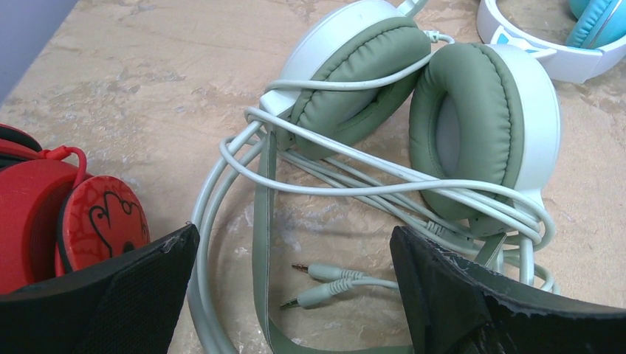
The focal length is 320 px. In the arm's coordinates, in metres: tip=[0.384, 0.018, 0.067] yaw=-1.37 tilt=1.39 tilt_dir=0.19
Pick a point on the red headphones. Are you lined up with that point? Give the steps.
Red headphones: at (72, 217)
Going straight down, the gripper lands at: (301, 267)
Gap right in the picture ≈ -0.089 m
Gap up in the picture ≈ -0.005 m (measured parallel to the ground, though from here the point appears above the landing spot)
Picture right, in the arm's axes = (cos(yaw), sin(yaw)) = (cos(-1.37), sin(-1.37)) = (0.199, -0.980)
Picture up, in the arm's axes = (-sin(yaw), cos(yaw)) = (0.980, 0.199)
Move = gap right × picture right + gap up × picture up = -0.089 × (0.199, -0.980) + (-0.005) × (0.980, 0.199) = (-0.023, 0.086) m
Target = tip + move = (0.384, 0.018) + (-0.023, 0.086) = (0.361, 0.104) m
Distance to move = √((-0.023)² + 0.086²) = 0.089 m
Lined up (within 0.02 m)? 0.089 ≥ 0.02, so no
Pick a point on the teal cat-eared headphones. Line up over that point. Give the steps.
Teal cat-eared headphones: at (486, 114)
Going straight down, the gripper lands at: (301, 267)
Gap right in the picture ≈ 0.083 m
Gap up in the picture ≈ 0.043 m
Picture right, in the arm's axes = (cos(yaw), sin(yaw)) = (cos(-1.37), sin(-1.37)) = (0.199, -0.980)
Picture up, in the arm's axes = (-sin(yaw), cos(yaw)) = (0.980, 0.199)
Move = gap right × picture right + gap up × picture up = 0.083 × (0.199, -0.980) + 0.043 × (0.980, 0.199) = (0.059, -0.073) m
Target = tip + move = (0.384, 0.018) + (0.059, -0.073) = (0.443, -0.055) m
Distance to move = √(0.059² + (-0.073)²) = 0.094 m
Lined up to begin with (within 0.02 m)? 0.094 ≥ 0.02, so no
